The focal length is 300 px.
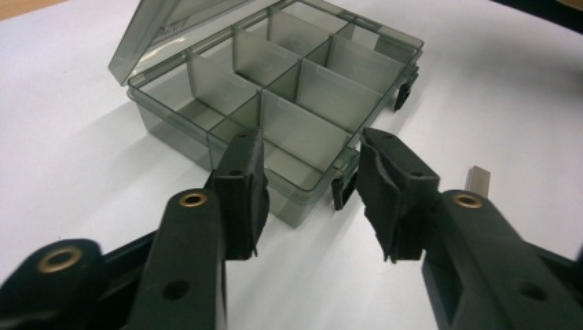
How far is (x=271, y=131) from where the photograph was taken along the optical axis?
8.04 inches

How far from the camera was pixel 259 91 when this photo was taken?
0.18 m

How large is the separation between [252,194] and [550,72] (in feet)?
1.36

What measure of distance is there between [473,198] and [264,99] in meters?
0.14

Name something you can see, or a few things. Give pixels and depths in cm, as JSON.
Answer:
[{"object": "compartment box", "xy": [275, 103], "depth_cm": 18.6}]

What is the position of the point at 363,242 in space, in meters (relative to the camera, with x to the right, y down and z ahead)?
(0.042, 0.045, 0.175)

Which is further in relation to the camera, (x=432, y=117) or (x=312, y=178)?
(x=432, y=117)

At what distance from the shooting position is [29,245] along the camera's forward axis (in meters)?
0.15

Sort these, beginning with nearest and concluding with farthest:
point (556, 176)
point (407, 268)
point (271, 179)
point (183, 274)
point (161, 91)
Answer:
1. point (183, 274)
2. point (271, 179)
3. point (407, 268)
4. point (161, 91)
5. point (556, 176)

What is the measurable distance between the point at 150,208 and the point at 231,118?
2.75 inches

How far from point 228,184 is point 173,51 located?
6.30 inches

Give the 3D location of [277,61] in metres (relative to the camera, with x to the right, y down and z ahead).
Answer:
(-0.011, -0.079, 0.227)

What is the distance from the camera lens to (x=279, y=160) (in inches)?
8.07

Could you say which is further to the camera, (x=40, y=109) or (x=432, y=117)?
(x=432, y=117)

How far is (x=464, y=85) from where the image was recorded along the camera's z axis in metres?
0.30

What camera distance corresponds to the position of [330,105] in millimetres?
223

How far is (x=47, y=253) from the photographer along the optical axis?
5.8 cm

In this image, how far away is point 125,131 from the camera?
0.21 metres
